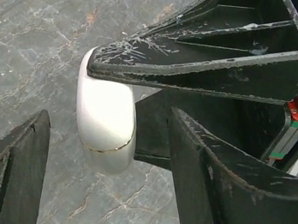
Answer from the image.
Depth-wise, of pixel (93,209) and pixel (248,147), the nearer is pixel (248,147).
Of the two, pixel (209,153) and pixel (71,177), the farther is pixel (71,177).
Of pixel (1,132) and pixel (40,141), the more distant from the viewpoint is pixel (1,132).
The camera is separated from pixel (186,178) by 0.118 metres.
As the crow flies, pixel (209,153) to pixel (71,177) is 0.293 metres.
